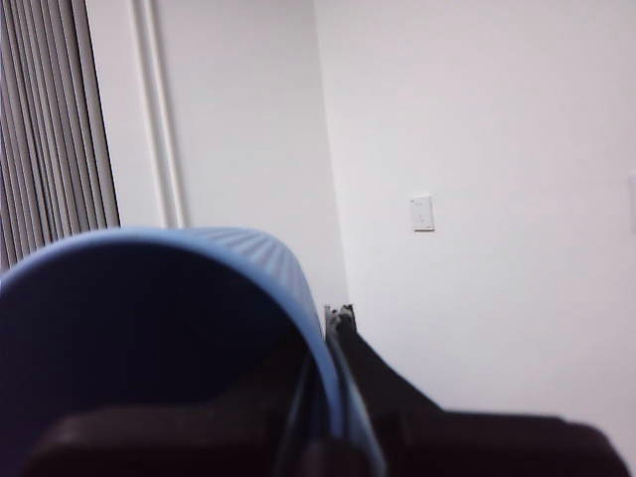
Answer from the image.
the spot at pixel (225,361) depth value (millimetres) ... 199
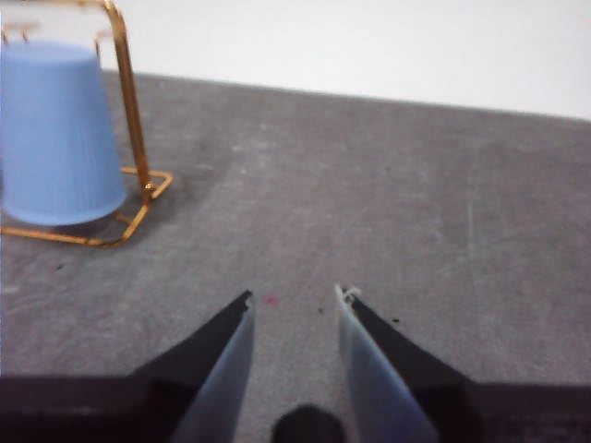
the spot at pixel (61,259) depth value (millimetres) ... 318
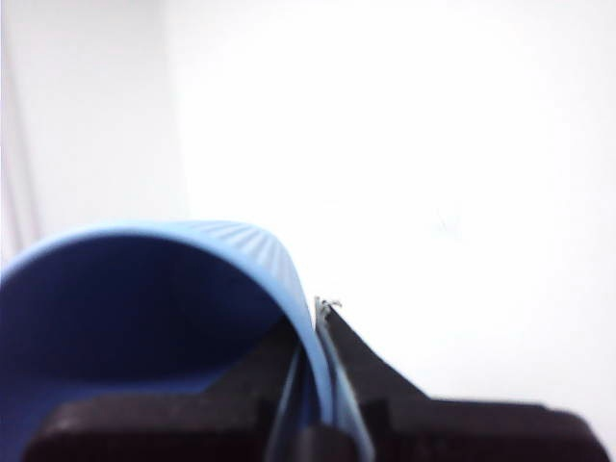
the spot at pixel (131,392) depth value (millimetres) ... 152
